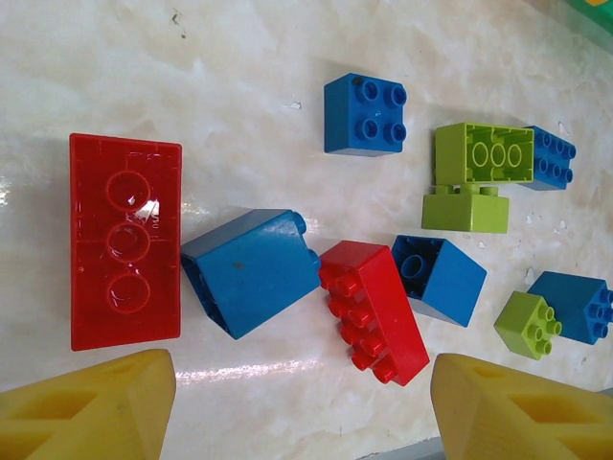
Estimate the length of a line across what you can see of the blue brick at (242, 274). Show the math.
Real size ~ 4.8 cm
Endpoints: (198, 297), (306, 243)
Size in the image = sqrt((306 - 198)**2 + (297 - 243)**2) = 121 px
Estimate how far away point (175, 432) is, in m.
0.150
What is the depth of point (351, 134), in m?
0.161
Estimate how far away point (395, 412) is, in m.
0.211
